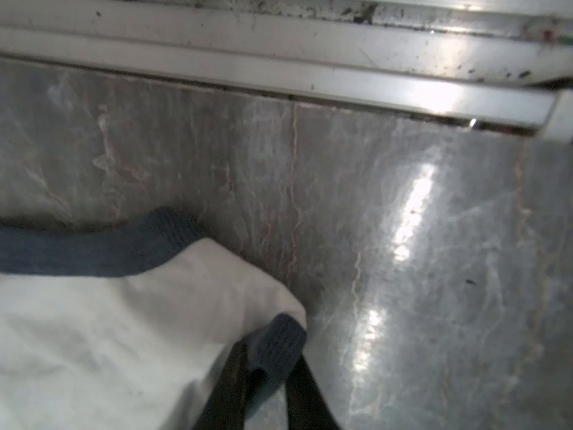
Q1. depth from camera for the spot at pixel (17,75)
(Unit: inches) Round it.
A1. Estimated at 3 in.

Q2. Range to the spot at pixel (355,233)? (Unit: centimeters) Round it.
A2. The camera is 8 cm from the spot at pixel (355,233).

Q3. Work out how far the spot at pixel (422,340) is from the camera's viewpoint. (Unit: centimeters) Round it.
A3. 9 cm from the camera.

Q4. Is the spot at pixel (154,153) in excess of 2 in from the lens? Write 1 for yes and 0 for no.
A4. 1

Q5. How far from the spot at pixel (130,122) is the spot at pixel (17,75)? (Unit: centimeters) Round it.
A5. The distance is about 4 cm.

